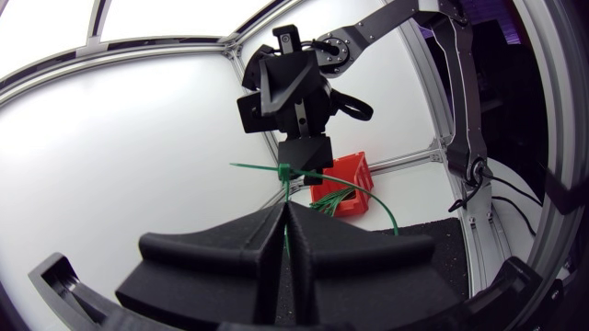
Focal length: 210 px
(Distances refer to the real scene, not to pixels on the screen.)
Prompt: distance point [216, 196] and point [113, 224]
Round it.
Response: around 39 cm

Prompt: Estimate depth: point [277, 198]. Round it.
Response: around 91 cm

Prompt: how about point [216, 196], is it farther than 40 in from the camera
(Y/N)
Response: N

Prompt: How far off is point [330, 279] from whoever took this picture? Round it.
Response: around 4 cm

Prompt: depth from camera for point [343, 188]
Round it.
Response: around 72 cm

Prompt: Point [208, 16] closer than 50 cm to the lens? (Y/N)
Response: N

